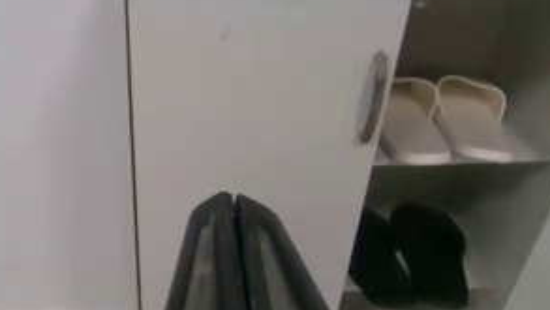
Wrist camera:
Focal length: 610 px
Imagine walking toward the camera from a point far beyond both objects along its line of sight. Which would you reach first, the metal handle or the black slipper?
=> the black slipper
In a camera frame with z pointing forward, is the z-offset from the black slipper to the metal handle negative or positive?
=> negative
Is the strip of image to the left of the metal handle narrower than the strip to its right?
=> no
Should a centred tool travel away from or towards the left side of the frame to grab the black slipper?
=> away from
